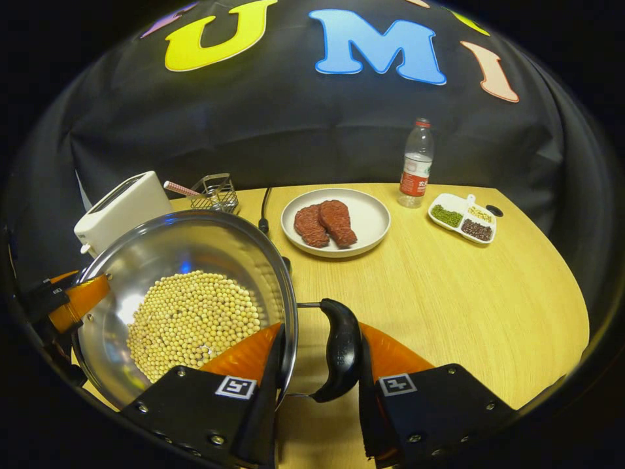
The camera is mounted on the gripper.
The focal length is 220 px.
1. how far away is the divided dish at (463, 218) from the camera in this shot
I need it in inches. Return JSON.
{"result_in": 14.6}
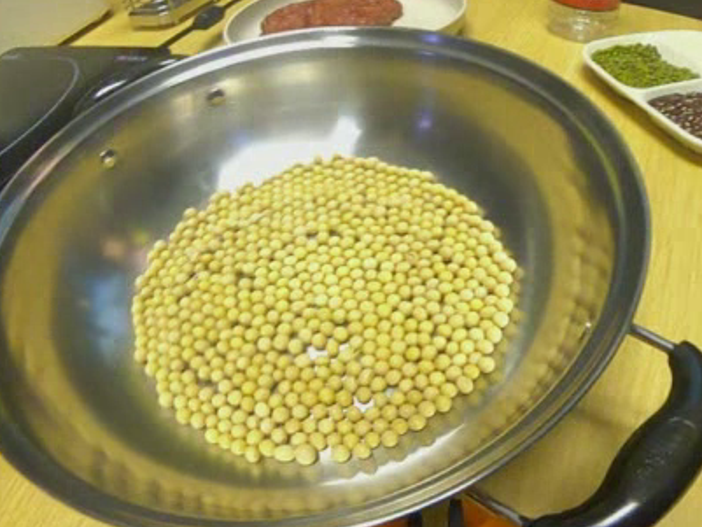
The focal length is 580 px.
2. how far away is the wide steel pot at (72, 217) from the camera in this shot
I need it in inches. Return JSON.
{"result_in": 9.6}
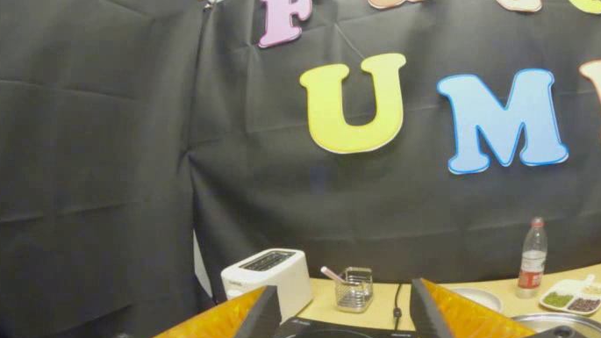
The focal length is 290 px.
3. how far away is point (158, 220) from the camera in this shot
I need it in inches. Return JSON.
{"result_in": 36.3}
